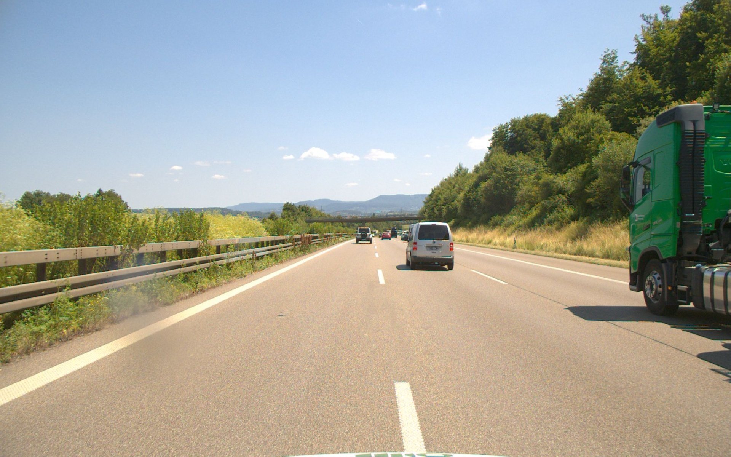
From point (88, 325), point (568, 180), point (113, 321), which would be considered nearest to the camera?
point (88, 325)

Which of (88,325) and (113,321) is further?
(113,321)

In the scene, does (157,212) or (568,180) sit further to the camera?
(568,180)

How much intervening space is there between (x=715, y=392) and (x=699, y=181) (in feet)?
17.5

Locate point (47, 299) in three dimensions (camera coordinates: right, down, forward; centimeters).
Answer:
(-448, 98, 851)

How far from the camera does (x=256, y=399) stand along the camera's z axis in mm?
5552

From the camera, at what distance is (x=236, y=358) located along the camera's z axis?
7207 mm

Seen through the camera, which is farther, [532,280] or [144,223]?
[532,280]

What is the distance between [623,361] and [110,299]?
7.75 meters

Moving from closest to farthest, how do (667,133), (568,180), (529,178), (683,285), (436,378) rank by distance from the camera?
(436,378), (683,285), (667,133), (568,180), (529,178)

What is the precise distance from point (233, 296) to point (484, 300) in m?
5.56

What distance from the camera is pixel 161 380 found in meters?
6.14

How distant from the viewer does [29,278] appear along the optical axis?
30.7 feet

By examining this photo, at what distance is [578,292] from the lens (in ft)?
50.7

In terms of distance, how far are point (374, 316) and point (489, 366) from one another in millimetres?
4102

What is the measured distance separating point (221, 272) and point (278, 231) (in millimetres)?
16941

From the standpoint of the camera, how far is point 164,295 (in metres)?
12.2

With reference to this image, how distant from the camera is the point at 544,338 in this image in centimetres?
878

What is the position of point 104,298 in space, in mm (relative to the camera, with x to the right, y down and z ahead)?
(-4292, 1129, 9883)

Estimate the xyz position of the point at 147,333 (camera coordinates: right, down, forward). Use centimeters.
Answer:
(-324, 150, 888)

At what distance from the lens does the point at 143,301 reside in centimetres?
1085

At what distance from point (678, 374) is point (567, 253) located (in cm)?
3354

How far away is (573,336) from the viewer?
908cm
